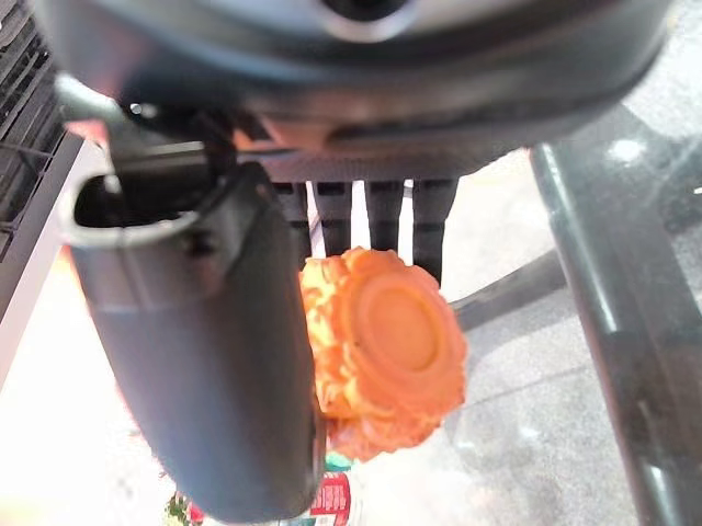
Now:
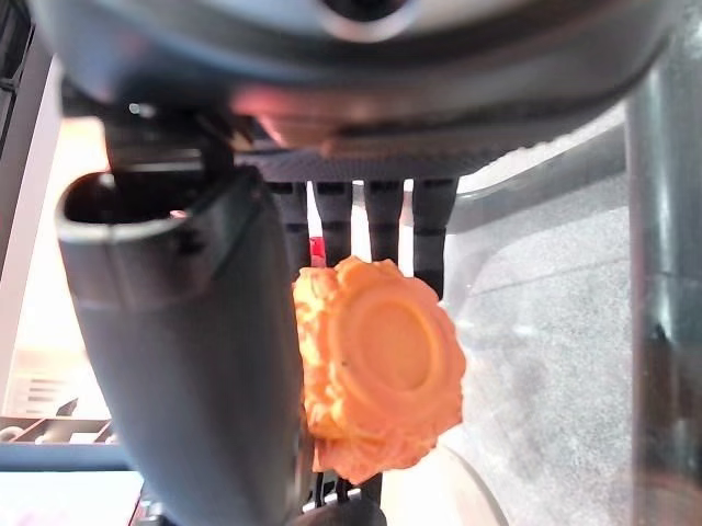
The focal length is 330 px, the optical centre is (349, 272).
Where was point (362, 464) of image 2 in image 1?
moved
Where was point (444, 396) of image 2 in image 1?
moved
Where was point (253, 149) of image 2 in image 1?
on the gripper
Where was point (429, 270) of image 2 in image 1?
moved
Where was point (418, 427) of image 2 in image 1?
moved
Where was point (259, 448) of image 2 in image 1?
on the gripper
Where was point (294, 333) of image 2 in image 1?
on the gripper
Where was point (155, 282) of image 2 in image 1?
on the gripper
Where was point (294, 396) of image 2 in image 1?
on the gripper
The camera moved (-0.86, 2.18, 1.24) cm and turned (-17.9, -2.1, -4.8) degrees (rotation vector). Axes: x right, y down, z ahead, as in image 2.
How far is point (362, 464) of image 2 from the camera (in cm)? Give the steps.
Same point in image 1: it moved, so can't triangulate
Estimated depth ~ 10.9 cm
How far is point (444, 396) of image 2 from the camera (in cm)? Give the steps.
Same point in image 1: it moved, so can't triangulate
Estimated depth ~ 12.4 cm
